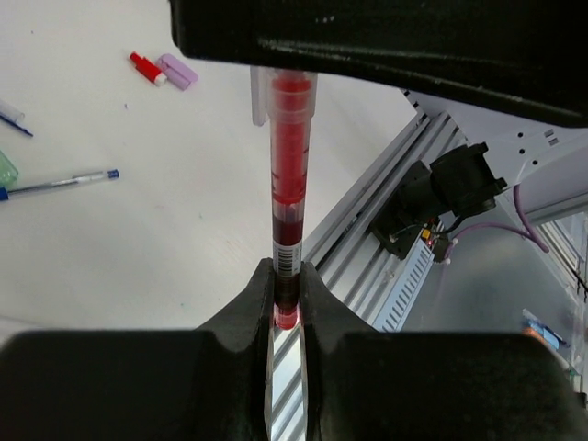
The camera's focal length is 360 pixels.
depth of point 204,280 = 0.34 m.
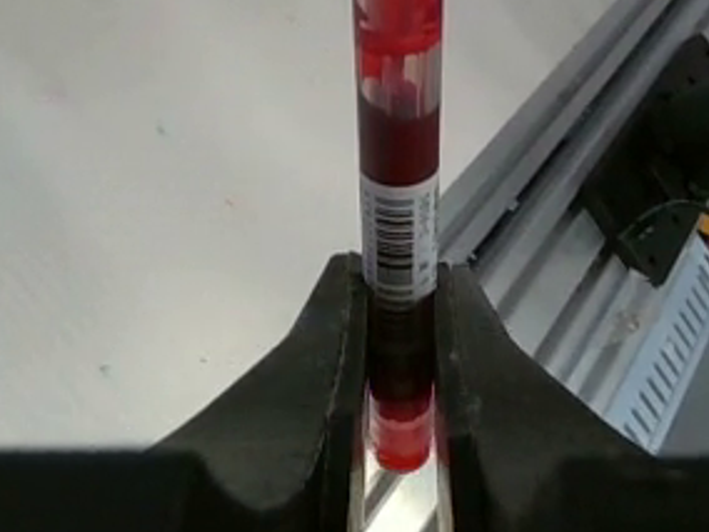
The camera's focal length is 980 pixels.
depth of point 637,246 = 0.51 m.
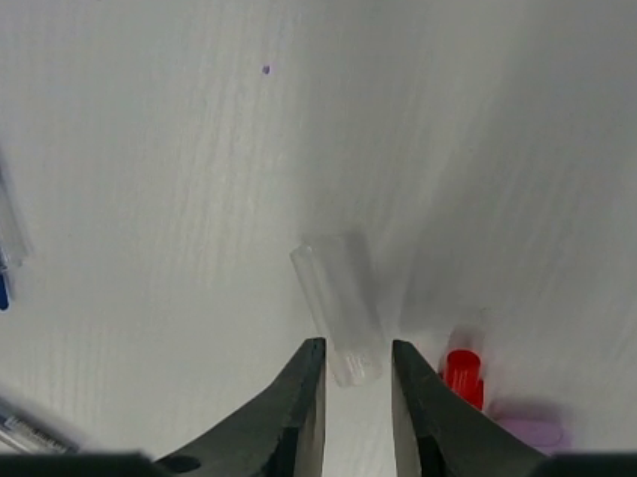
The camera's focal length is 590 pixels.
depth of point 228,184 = 0.15 m.
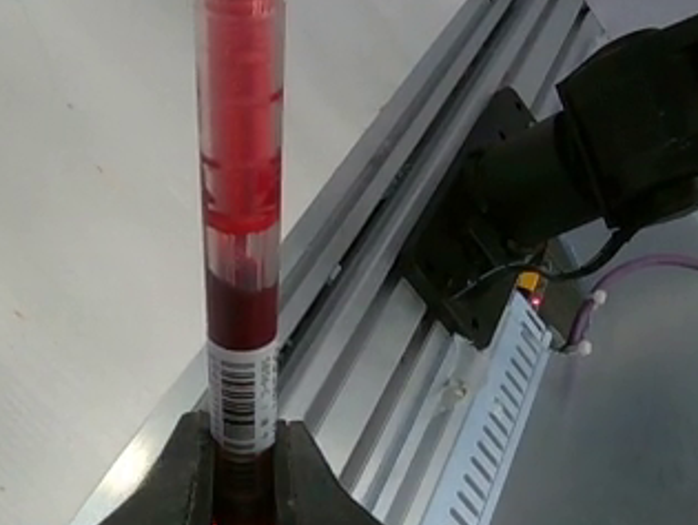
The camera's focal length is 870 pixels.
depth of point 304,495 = 0.10 m.
